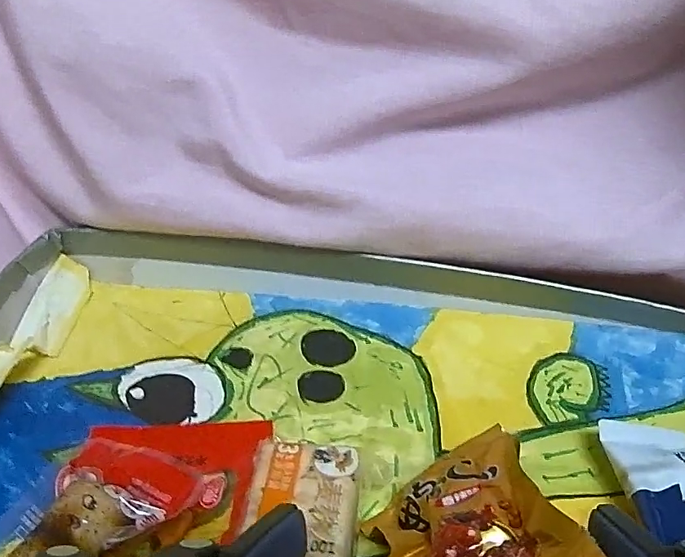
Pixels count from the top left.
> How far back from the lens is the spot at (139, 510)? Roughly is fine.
The spot at (139, 510) sits about 18 centimetres away.
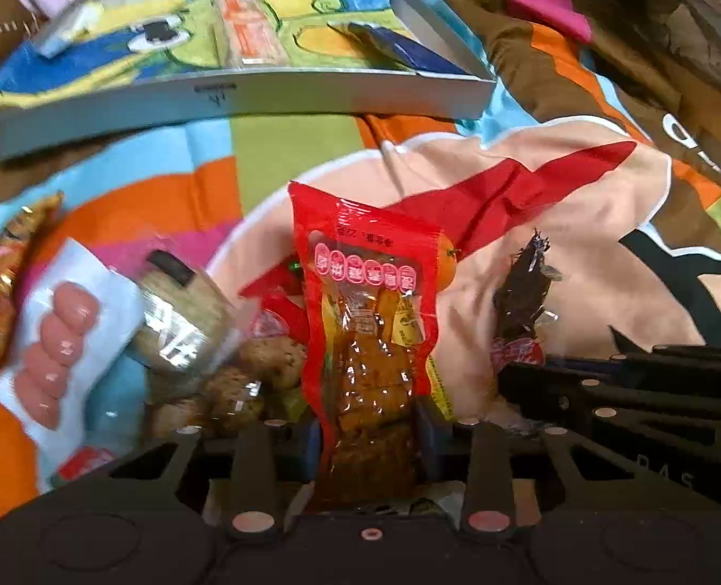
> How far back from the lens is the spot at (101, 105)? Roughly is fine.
The spot at (101, 105) sits about 18 centimetres away.
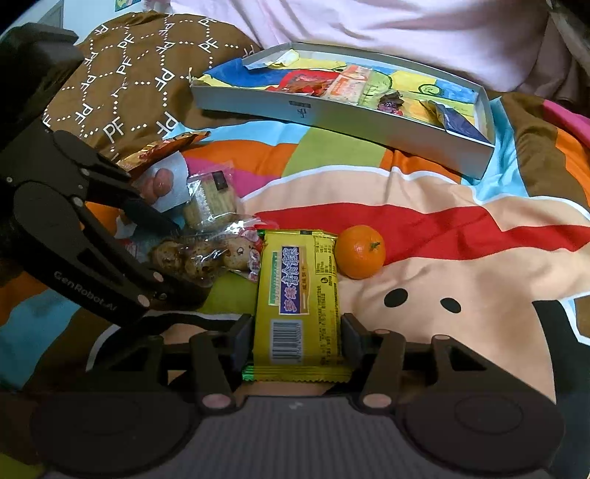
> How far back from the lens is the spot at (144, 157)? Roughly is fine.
The spot at (144, 157) sits about 24 centimetres away.
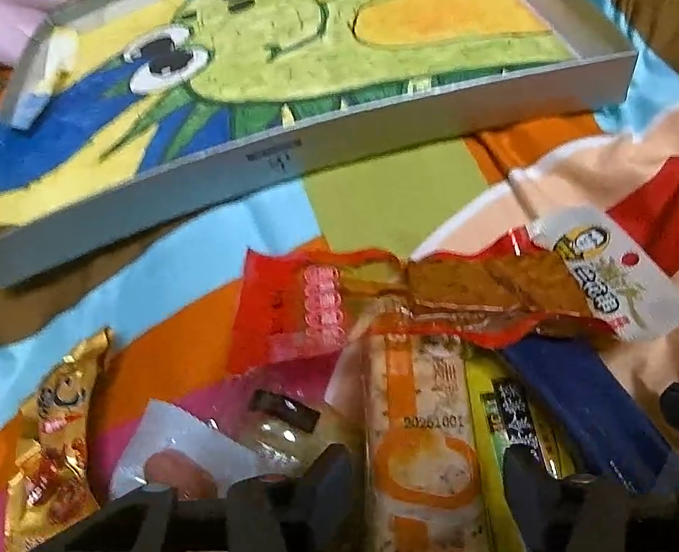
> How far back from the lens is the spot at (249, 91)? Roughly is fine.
The spot at (249, 91) sits about 28 centimetres away.
